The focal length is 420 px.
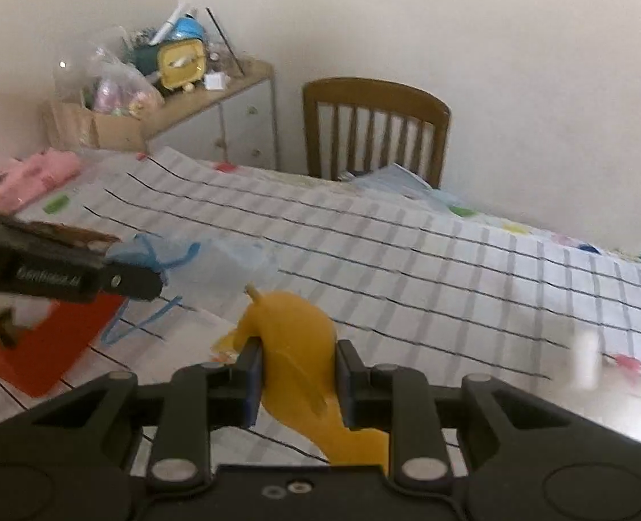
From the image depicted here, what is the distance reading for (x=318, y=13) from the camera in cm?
107.8

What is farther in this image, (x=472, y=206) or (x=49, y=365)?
(x=472, y=206)

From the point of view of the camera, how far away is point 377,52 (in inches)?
43.04

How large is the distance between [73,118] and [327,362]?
0.914 m

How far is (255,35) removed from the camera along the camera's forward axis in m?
1.175

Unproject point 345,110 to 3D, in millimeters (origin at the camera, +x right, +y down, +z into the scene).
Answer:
(75, -439, 1192)

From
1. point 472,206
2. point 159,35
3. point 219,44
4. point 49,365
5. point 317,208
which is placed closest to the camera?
point 49,365

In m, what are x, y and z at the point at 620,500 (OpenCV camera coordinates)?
(0.044, 0.035, 0.043)

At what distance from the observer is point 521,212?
1.199m

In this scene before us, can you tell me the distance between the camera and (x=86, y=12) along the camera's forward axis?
33.93 inches

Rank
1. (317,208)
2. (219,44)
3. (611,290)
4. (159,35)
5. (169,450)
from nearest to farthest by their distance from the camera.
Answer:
1. (169,450)
2. (611,290)
3. (317,208)
4. (159,35)
5. (219,44)

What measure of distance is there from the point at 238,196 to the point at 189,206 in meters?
0.073

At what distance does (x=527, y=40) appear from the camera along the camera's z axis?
91.7 cm

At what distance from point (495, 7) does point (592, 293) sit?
0.857 metres

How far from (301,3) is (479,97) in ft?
1.892

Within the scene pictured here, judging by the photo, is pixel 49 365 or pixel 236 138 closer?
pixel 49 365

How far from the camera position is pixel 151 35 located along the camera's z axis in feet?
3.528

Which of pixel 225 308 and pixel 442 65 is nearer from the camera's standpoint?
pixel 225 308

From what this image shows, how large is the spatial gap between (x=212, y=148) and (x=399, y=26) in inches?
23.99

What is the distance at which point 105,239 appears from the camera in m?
0.419

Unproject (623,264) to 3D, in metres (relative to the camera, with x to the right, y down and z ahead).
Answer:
(0.403, 0.008, 0.461)

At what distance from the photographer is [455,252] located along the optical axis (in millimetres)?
491

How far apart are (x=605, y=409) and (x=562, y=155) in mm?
1054
